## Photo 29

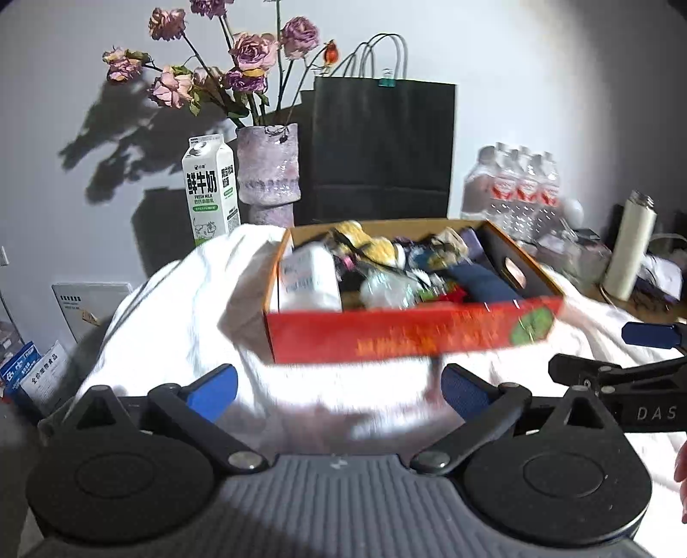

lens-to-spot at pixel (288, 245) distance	17.7 inches
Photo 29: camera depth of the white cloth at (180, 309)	13.8 inches
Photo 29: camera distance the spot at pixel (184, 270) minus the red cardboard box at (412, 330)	3.1 inches
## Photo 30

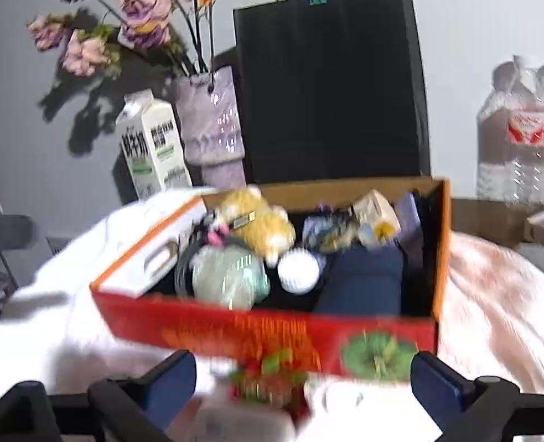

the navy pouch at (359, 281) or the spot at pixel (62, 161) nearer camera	The navy pouch at (359, 281)
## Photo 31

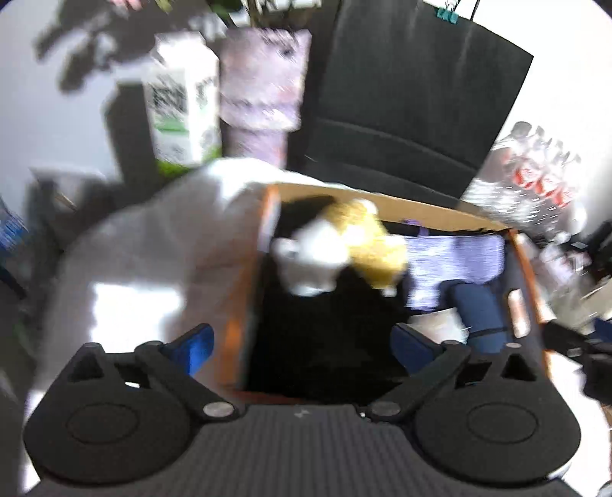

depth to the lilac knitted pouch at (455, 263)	12.1 inches
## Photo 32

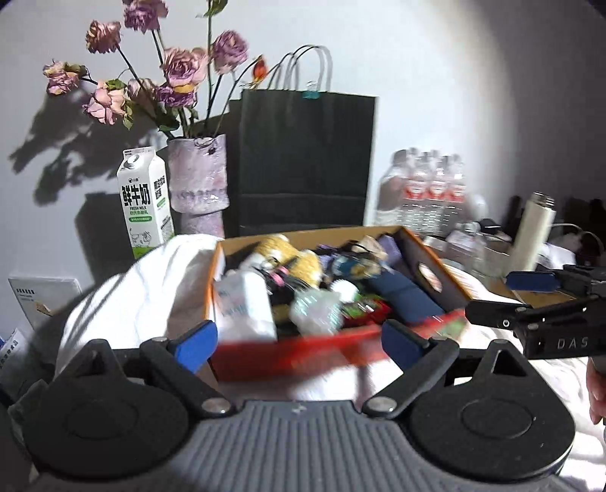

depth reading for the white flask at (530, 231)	17.4 inches
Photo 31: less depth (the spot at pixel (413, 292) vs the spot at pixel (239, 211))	The spot at pixel (413, 292)
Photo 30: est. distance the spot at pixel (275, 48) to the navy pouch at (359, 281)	14.2 inches
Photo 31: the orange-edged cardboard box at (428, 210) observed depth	12.4 inches
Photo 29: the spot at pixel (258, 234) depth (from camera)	19.6 inches
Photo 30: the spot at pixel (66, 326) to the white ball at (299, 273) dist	11.3 inches
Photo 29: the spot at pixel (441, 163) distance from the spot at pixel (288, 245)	11.7 inches
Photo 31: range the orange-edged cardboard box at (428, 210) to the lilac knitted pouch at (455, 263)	2.8 inches
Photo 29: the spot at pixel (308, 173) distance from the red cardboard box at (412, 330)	14.8 inches
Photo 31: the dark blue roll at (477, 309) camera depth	10.4 inches
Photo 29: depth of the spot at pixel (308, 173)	21.7 inches
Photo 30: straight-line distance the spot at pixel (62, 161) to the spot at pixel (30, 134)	6.8 inches
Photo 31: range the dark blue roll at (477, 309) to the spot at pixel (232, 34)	16.7 inches
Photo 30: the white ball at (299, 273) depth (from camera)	15.4 inches
